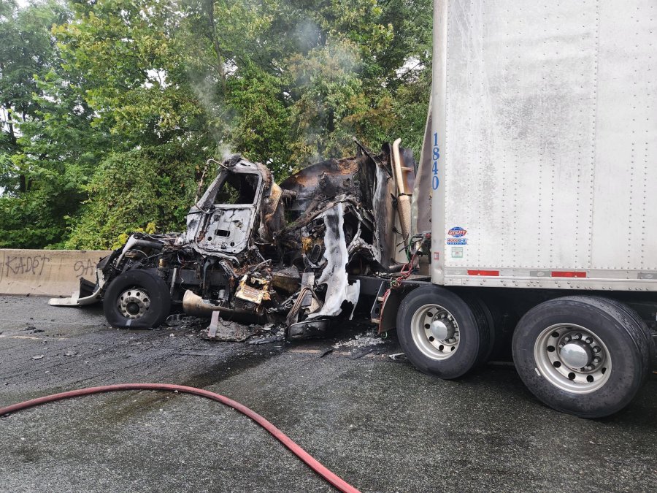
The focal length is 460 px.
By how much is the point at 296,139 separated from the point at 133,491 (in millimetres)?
10945

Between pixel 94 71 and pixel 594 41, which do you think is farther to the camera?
pixel 94 71

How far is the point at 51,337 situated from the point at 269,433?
15.4 ft

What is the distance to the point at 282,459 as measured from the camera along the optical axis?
2.93m

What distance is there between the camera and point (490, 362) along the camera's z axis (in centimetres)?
497

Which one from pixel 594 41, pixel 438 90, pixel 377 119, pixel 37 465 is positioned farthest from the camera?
pixel 377 119

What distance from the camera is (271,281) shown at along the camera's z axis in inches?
254

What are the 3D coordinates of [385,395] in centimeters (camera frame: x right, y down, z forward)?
(49, 130, 405)

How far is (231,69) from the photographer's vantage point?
13.4 m

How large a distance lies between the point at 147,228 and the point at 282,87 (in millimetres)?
5533

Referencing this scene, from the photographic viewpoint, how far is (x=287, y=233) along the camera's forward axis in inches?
277

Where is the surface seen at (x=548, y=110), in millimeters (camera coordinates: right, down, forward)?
(1722, -1062, 3629)

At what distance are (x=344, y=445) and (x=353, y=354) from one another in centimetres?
235

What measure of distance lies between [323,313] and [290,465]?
3.04 m

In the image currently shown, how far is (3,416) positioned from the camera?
3652 mm

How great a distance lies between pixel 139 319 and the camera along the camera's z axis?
273 inches

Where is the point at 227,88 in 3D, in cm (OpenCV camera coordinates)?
(-278, -436, 1277)

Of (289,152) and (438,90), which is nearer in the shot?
(438,90)

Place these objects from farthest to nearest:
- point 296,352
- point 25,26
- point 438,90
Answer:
point 25,26, point 296,352, point 438,90

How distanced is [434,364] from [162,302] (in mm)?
4278

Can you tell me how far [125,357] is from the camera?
5438mm

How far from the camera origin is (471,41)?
3.87 metres

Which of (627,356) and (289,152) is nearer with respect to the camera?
(627,356)
